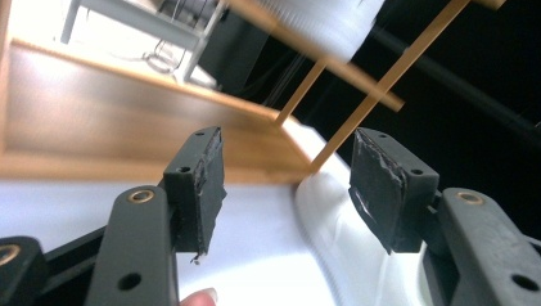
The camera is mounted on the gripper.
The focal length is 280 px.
Query: Give me the range from the camera to the surface at <348, 156>. (Unit: m)
Result: 1.42 m
Query: Compared with the surface at <59, 31>, is the surface at <9, 94> farther from the camera? (Y/N)
Result: N
Query: Do you think the surface at <242, 82> or the surface at <495, 35> is closer to the camera?
Result: the surface at <495, 35>
Query: For this image, determine the depth of the surface at <220, 18>. (Unit: m)
Result: 2.01 m
Query: What's the distance from my viewpoint to the surface at <450, 31>? (Unit: m)
Result: 1.16 m
